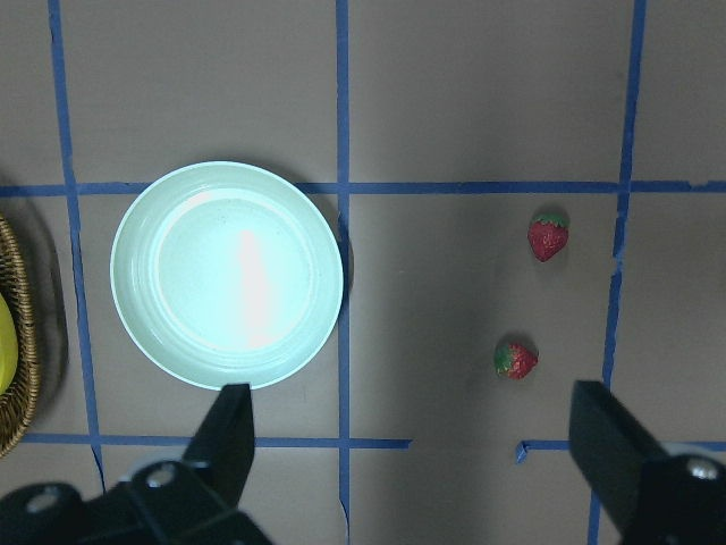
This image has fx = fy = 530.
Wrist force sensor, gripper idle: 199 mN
<question>Give me the depth of the plate at 227,273. Give it in cm. Digits only.</question>
<answer>46.6</answer>
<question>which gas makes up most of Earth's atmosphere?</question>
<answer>Nitrogen makes up most of Earth's atmosphere, at about 78%.</answer>
<question>What depth does the camera see the surface at 660,202 at? Give it in cm. Digits only.</question>
<answer>45.1</answer>
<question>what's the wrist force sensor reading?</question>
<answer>The wrist force sensor reads 199 mN.</answer>
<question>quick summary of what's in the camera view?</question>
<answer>A gripper is over a grey surface marked with blue tape lines, with a pale mint plate, two strawberries and part of a woven basket holding something yellow.</answer>
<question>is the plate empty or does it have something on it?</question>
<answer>It's empty.</answer>
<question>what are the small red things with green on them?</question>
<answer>They're strawberries.</answer>
<question>Is it the case that the surface at 143,97 is closer to the camera than the surface at 174,474?</question>
<answer>No</answer>
